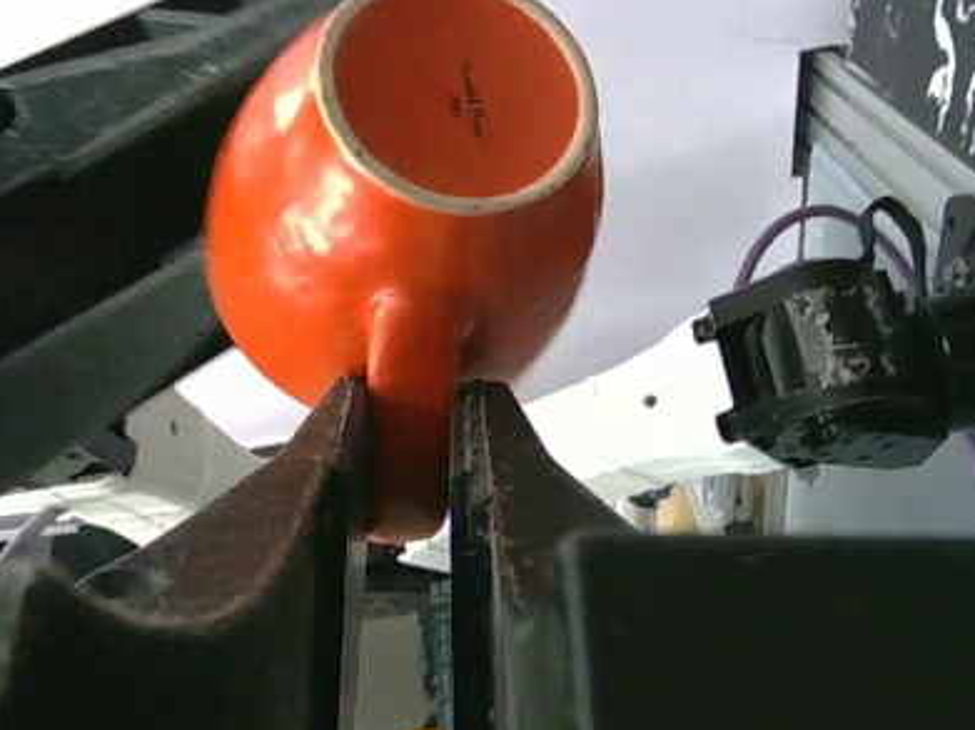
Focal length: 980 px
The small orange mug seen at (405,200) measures 57 mm across.
